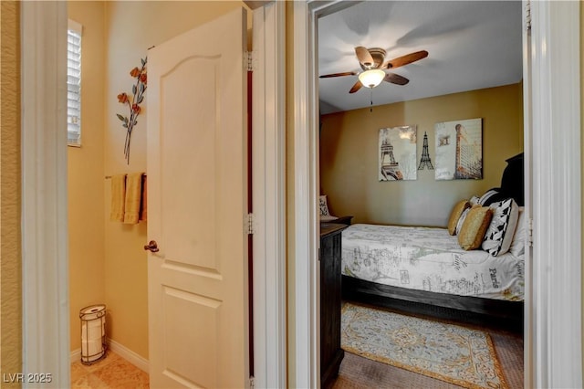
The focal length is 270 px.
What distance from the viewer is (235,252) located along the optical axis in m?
1.32

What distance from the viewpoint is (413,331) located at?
2.54 meters

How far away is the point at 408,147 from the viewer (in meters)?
4.57

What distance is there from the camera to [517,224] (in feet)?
7.91

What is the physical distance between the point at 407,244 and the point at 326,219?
172cm

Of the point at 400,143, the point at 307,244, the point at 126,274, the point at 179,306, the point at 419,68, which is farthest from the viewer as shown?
the point at 400,143

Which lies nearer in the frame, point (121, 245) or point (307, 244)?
point (307, 244)

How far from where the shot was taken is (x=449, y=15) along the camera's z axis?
228cm

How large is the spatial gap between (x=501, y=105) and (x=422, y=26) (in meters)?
2.38

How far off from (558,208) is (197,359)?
1.72 m

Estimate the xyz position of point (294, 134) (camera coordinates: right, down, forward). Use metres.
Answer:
(0.01, -0.29, 1.31)

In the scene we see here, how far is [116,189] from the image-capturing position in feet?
6.50

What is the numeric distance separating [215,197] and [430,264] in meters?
2.21

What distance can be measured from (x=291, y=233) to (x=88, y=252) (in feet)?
6.13

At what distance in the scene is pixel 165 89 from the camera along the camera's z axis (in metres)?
1.59

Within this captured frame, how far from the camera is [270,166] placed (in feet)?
4.25

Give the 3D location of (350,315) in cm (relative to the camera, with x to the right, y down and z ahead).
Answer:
(63, 129, 288)

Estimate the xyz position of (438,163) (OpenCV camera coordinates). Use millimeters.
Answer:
(2354, -491, 4348)

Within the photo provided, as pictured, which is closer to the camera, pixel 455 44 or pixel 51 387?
pixel 51 387

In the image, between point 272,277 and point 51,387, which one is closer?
point 51,387

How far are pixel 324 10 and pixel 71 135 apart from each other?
207 cm

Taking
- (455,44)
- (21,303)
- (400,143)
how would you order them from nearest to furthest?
(21,303) < (455,44) < (400,143)

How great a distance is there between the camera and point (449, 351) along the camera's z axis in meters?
2.23
